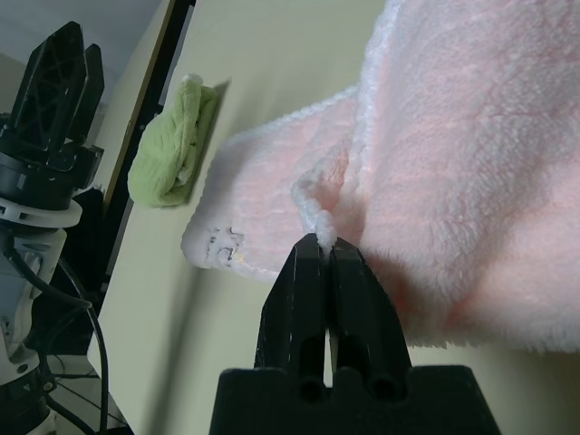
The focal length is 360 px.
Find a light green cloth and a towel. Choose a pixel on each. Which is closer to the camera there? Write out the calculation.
Light green cloth: at (172, 144), depth ≈ 41.6 cm
Towel: at (439, 163), depth ≈ 11.4 cm
Comparison: 11.4 < 41.6
Closer to the camera: towel
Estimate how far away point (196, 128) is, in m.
0.429
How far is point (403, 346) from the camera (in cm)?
7.7
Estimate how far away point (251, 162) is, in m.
0.279
